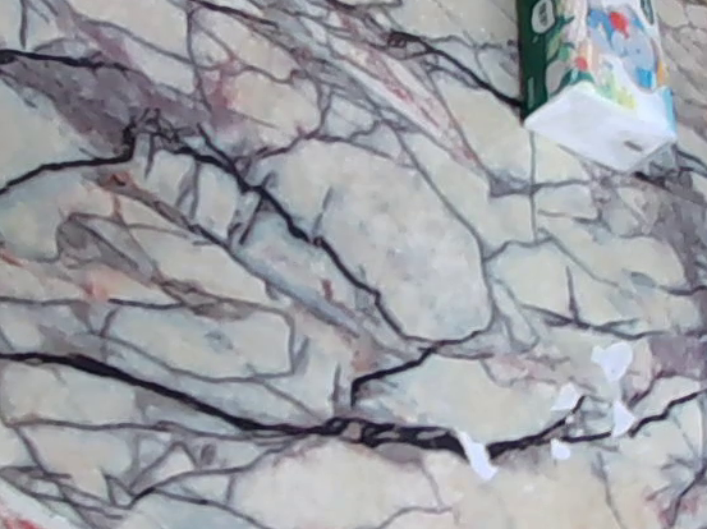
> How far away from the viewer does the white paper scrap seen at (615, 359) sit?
0.463 m
